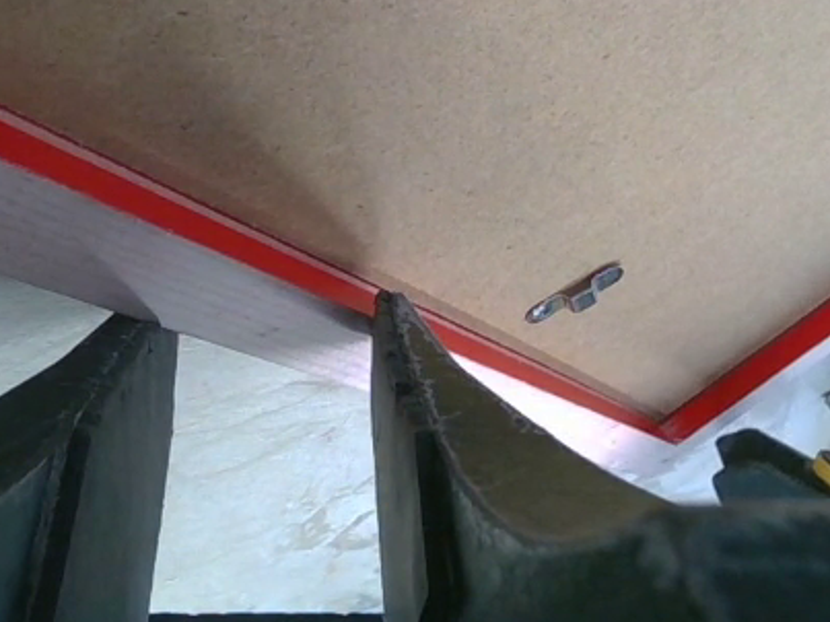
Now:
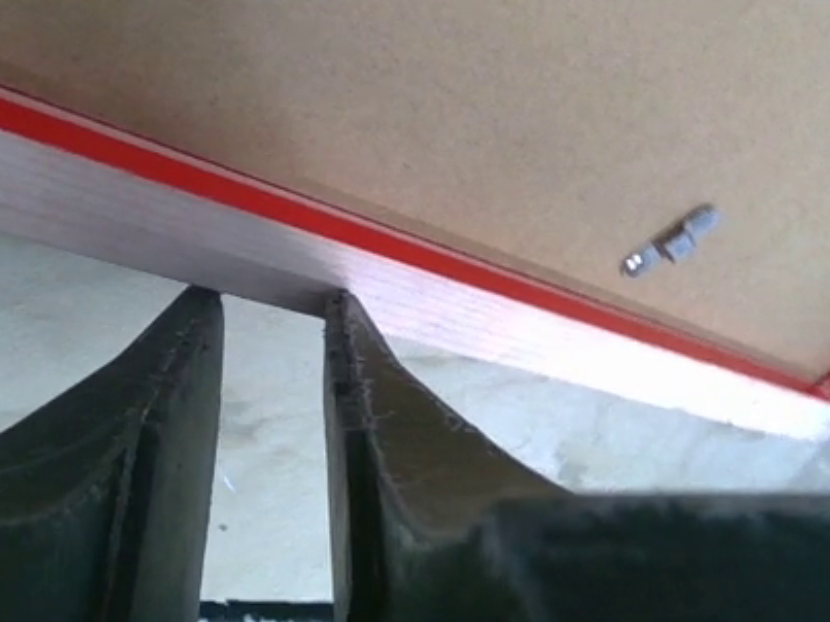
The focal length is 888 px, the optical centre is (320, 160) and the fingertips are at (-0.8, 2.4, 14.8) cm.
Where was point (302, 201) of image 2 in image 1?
[253, 235]
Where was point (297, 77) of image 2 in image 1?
[276, 109]
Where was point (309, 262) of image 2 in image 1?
[245, 297]
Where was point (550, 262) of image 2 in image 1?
[467, 306]
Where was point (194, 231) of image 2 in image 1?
[143, 263]
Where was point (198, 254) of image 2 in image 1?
[140, 286]
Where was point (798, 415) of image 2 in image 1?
[642, 451]
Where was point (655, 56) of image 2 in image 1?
[609, 122]
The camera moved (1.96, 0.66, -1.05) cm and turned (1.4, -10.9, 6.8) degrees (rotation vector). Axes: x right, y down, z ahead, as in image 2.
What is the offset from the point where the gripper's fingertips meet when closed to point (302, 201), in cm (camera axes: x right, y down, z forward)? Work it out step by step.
Same point in image 1: (253, 235)
Lens distortion: small
With the camera's turn undone = (253, 235) rotated by (-1.4, 10.9, -6.8) degrees = (433, 255)
Disparity in x = 433 - 302 = 131 px
Pixels from centre = 433 - 320 = 113 px
Depth = (focal length * move right - pixels from centre * move ahead) / disparity = (888 * 1.96 - 113 * (-1.05)) / 131 = (1740.48 - (-118.65)) / 131 = 1859.13 / 131 = 14.2 cm
Right of the camera = (x - centre x) * depth / focal length = (302 - 320) * 14.2 / 888 = -0.3 cm
Down from the camera = (y - centre y) * depth / focal length = (201 - 160) * 14.2 / 888 = 0.7 cm
From the fingertips = (right, down, depth) - fingertips = (-0.3, 0.7, 14.2) - (-0.8, 2.4, 14.8) = (0.5, -1.7, -0.6) cm
Between the fingers? maybe
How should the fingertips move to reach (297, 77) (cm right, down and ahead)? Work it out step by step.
Same point in image 1: (276, 109)
Lens distortion: small
With the camera's turn undone = (276, 109) rotated by (-1.4, 10.9, -6.8) degrees = (441, 126)
Disparity in x = 441 - 297 = 144 px
Pixels from centre = 441 - 320 = 121 px
Depth = (focal length * move right - pixels from centre * move ahead) / disparity = (888 * 1.96 - 121 * (-1.05)) / 144 = (1740.48 - (-127.05)) / 144 = 1867.53 / 144 = 13.0 cm
Right of the camera = (x - centre x) * depth / focal length = (297 - 320) * 13.0 / 888 = -0.3 cm
Down from the camera = (y - centre y) * depth / focal length = (77 - 160) * 13.0 / 888 = -1.2 cm
From the fingertips = (right, down, depth) - fingertips = (-0.3, -1.2, 13.0) - (-0.8, 2.4, 14.8) = (0.5, -3.6, -1.8) cm
Between the fingers? no
